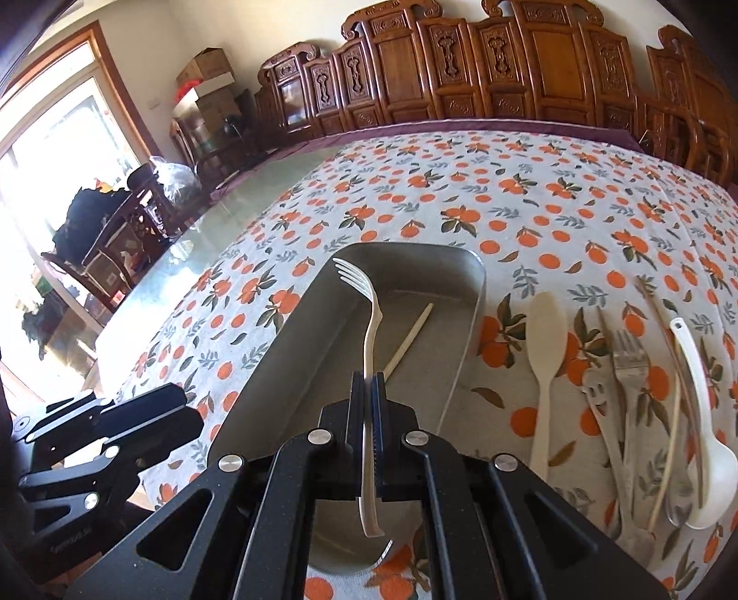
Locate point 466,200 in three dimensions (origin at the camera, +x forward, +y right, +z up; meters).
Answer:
(0.319, 0.123, 0.138)

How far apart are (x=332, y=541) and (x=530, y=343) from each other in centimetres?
18.4

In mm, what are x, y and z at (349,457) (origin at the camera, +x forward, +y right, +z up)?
(74, -5, -42)

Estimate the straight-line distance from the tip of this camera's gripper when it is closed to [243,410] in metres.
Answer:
0.092

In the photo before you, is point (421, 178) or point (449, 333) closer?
point (449, 333)

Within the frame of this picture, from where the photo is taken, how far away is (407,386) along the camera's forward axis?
7.52 inches

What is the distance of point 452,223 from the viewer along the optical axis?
29.6 cm

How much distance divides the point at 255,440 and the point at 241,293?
0.218m

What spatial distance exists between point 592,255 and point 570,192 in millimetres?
130

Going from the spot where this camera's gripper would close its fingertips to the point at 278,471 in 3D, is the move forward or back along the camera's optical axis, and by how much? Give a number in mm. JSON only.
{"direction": "back", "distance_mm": 68}

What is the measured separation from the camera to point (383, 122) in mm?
1163

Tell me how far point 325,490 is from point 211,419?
0.703ft

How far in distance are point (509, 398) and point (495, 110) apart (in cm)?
121.1

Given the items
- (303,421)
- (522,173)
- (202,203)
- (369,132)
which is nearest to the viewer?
(303,421)

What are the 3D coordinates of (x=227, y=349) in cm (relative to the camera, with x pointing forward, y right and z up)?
(27.8, -15.0, -4.1)

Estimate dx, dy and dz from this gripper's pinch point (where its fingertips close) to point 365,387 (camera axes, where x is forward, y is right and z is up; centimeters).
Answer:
(-1.5, -0.2, 0.5)

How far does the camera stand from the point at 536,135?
16.35 inches

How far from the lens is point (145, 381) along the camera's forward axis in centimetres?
29.5

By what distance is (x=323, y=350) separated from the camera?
22.7 centimetres

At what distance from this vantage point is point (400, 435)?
8.3cm

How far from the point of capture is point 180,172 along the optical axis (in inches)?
55.12

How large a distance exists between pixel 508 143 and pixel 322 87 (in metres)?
1.290

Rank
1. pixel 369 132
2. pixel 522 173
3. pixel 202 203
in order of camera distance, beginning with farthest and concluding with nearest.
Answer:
pixel 202 203, pixel 369 132, pixel 522 173

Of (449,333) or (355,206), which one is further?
(355,206)

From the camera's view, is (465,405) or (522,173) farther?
(522,173)

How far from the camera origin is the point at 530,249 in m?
0.237

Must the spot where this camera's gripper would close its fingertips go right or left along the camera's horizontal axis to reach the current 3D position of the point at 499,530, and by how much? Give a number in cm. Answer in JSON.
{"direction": "right", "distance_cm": 3.1}
